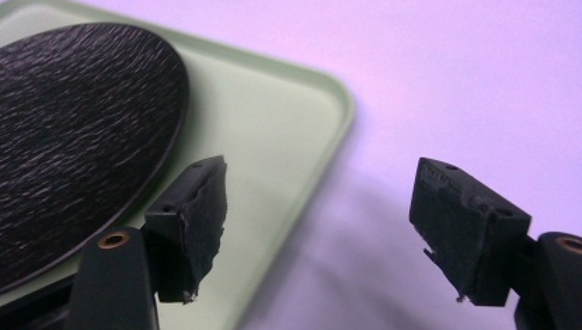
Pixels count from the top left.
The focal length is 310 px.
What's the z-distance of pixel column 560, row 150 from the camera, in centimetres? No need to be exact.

I'd say 17 cm.

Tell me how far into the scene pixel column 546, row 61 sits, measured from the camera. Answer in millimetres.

Roughly 200 mm from the viewpoint.

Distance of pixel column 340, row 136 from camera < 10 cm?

No

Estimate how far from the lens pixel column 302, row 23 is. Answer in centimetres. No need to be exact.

I'd estimate 25 cm.

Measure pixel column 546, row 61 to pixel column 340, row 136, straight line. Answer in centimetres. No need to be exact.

approx 15 cm

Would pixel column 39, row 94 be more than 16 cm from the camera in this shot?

Yes

